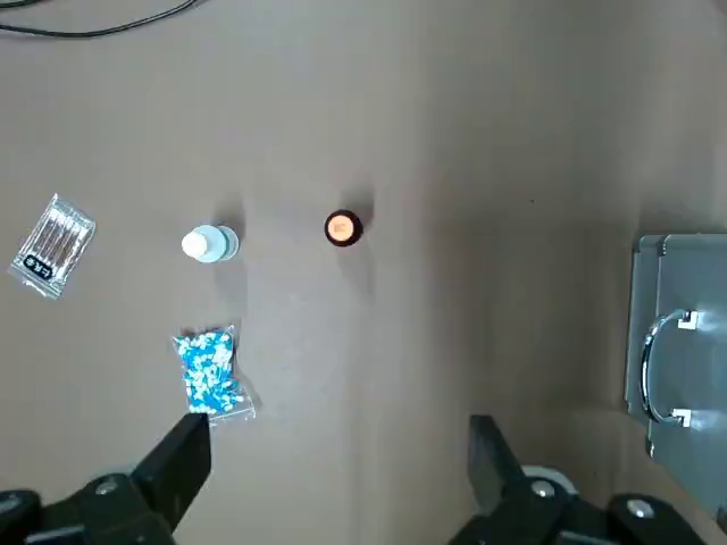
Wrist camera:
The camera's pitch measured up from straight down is 5 degrees.
